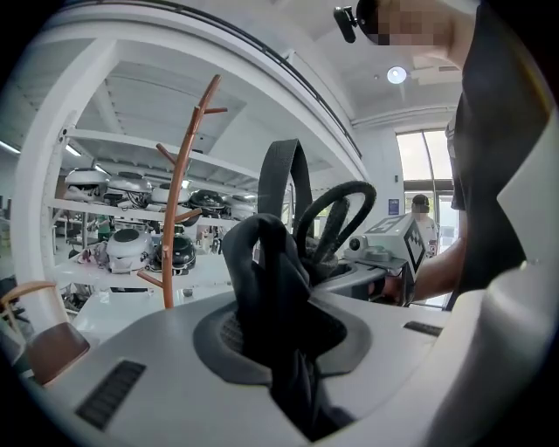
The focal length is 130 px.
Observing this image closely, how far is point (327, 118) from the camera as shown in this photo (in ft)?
5.47

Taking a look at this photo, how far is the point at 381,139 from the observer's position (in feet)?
11.52

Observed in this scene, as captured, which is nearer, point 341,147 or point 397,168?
point 341,147

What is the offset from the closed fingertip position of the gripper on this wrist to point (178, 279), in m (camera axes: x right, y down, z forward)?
(-0.726, 0.343, 0.638)

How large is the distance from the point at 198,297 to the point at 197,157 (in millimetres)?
1349

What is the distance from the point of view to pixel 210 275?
3.136ft

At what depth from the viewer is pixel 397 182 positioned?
3.32 m

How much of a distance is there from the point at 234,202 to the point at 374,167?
184.71 inches

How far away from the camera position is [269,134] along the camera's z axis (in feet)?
6.53

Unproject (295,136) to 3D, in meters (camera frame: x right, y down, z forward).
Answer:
(0.215, -1.302, 1.765)

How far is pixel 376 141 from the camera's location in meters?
3.61

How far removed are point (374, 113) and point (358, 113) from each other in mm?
569

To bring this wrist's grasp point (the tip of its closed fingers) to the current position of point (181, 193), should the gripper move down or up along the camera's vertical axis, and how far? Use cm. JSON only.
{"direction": "up", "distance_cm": 28.2}

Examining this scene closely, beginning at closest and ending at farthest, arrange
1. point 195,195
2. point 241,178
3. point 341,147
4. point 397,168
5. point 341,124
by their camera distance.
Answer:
point 195,195 → point 241,178 → point 341,147 → point 341,124 → point 397,168

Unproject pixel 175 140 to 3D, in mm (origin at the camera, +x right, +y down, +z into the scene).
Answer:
(-2049, -1627, 1916)

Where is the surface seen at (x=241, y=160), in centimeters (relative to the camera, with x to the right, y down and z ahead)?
(-93.9, -149.8, 288.0)

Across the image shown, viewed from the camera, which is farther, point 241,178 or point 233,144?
point 233,144

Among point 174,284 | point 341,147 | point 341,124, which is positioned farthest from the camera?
point 341,124

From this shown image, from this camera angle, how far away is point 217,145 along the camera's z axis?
2.25 metres

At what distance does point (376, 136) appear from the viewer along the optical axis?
358.7cm

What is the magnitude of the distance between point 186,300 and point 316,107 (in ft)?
9.23

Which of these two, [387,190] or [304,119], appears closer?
[304,119]

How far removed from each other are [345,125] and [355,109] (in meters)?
0.98

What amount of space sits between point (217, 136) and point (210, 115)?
559 millimetres

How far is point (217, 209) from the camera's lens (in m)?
1.04

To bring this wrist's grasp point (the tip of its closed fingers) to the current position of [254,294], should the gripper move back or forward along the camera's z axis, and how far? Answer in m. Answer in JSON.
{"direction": "back", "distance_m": 0.028}

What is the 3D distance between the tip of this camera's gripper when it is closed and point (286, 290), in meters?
0.03
